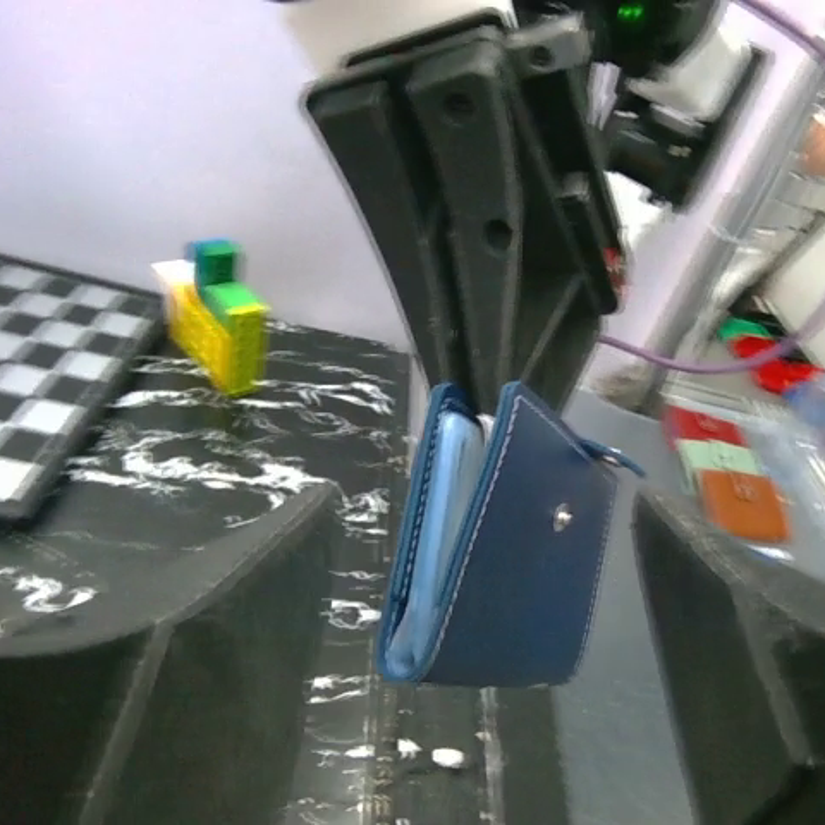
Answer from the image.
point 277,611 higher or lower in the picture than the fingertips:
lower
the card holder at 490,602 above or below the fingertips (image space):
below
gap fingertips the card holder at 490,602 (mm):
34
